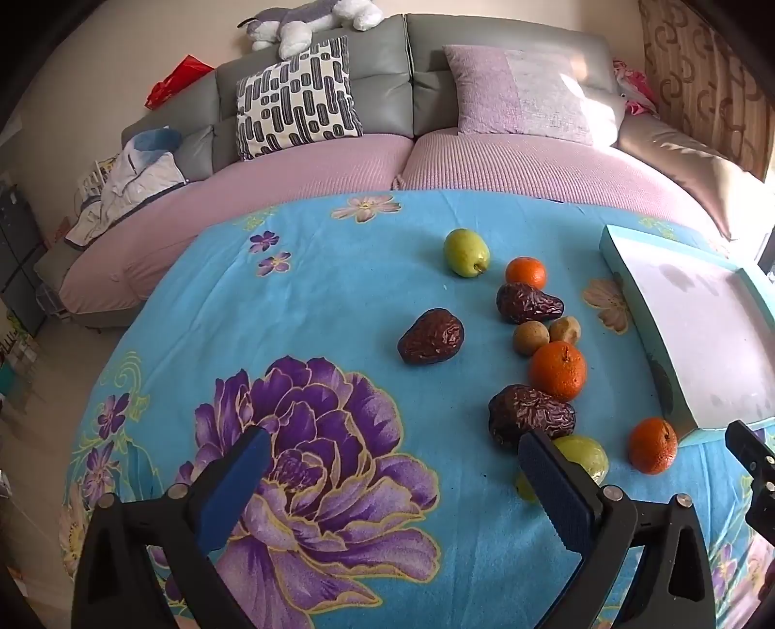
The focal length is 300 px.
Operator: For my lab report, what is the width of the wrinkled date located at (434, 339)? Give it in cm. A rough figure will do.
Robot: It measures about 4 cm.
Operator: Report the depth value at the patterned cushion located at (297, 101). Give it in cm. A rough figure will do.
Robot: 60 cm or so.
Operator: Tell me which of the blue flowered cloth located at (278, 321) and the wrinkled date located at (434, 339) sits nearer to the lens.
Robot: Looks like the wrinkled date.
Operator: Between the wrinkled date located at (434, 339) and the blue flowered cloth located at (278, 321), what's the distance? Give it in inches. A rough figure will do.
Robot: About 5 in apart.
